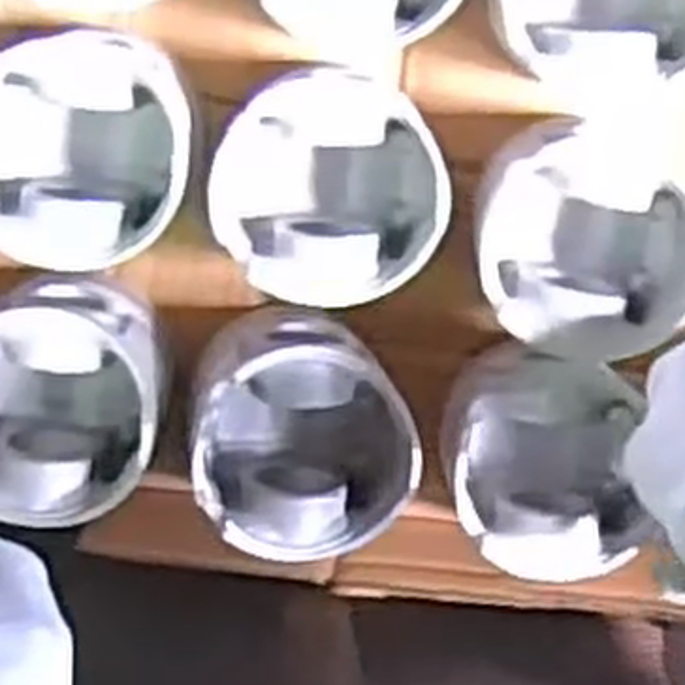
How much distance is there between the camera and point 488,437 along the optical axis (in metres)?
0.636

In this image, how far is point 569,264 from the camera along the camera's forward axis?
607mm

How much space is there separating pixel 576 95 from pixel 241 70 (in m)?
0.153

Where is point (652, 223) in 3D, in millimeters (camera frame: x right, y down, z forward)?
(135, -52, 599)

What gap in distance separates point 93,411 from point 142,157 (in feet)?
0.412

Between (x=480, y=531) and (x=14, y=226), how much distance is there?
0.231 meters

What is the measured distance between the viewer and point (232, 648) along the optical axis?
2.711 feet

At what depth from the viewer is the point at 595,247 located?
0.603 meters

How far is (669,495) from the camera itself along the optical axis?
1.600 ft

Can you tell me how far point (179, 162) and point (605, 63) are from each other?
0.578 ft

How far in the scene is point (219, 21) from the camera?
0.617m

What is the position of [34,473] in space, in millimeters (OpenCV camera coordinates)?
(-129, 54, 604)

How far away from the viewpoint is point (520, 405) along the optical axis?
1.972 feet

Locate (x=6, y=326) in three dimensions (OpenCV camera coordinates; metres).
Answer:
(-0.136, -0.007, 0.578)

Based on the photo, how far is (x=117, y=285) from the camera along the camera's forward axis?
626 millimetres

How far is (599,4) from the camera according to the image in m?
0.595

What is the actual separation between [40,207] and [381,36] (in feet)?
0.510
